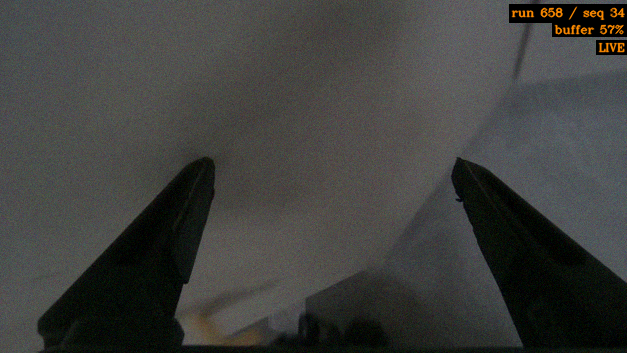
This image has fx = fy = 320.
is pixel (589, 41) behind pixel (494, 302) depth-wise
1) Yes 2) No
2)
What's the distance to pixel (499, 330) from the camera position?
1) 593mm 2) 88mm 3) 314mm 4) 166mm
1)
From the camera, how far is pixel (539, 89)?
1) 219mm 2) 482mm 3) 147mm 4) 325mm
2)
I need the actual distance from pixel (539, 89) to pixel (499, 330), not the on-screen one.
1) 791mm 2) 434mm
2)
